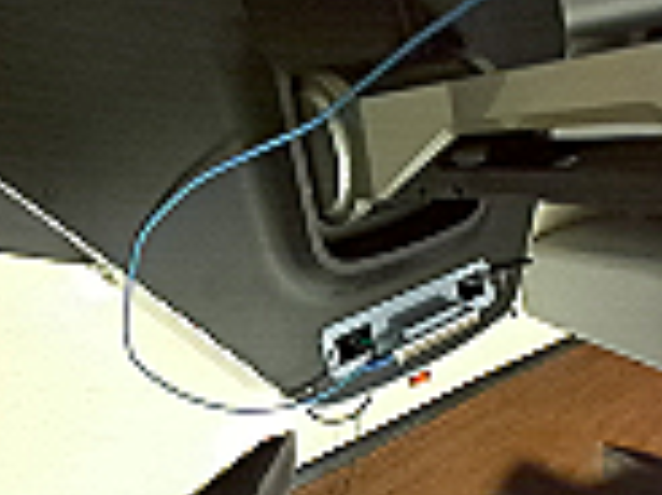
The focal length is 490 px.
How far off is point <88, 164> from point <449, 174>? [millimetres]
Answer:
~257 millimetres
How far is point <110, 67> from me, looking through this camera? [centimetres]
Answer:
Roughly 37.1 centimetres.
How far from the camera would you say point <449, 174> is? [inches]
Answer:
Roughly 12.6 inches from the viewpoint.
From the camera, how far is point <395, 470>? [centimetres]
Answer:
That's 97.7 centimetres.
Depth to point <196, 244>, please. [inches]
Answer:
The depth is 15.6 inches.
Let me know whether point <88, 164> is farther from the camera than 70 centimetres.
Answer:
No
